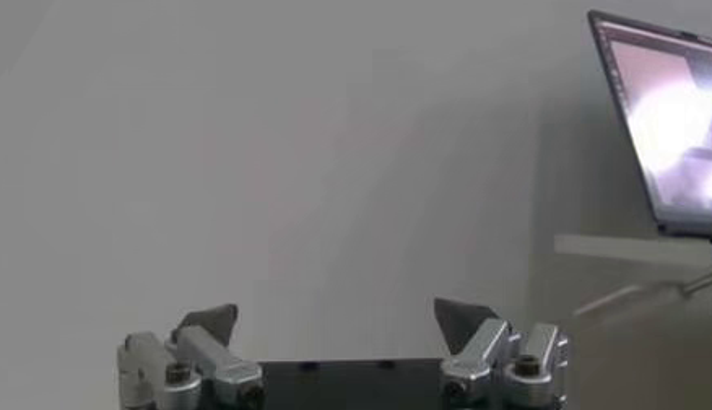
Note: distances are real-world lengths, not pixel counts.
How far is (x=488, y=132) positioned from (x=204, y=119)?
0.322 m

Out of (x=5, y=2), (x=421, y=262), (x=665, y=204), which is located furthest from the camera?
(x=421, y=262)

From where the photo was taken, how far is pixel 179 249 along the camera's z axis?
496mm

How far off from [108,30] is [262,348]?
0.332 meters

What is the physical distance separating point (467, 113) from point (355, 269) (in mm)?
220

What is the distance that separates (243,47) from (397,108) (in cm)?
17.5

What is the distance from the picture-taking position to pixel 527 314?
640 mm

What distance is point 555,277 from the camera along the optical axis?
65.6 cm

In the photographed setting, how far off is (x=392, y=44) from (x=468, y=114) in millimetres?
119

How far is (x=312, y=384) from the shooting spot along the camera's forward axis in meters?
0.157

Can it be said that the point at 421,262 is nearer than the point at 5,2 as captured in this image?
No

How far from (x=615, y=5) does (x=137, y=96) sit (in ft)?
1.970

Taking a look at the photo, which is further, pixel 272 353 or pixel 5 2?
pixel 272 353

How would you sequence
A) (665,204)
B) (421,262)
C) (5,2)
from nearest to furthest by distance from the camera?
(5,2) → (665,204) → (421,262)

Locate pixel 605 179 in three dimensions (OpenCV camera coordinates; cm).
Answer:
(31.2, -3.2, 68.9)

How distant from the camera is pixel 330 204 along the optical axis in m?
0.553

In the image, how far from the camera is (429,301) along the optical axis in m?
0.595

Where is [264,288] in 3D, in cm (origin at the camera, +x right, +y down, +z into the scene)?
(-9.1, 8.3, 52.7)

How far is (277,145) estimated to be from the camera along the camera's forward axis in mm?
531

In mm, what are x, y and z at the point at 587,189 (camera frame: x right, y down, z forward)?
(285, -19, 678)

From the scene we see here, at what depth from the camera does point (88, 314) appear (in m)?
0.466

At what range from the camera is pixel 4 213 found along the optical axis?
1.439ft

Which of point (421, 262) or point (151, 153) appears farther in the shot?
point (421, 262)
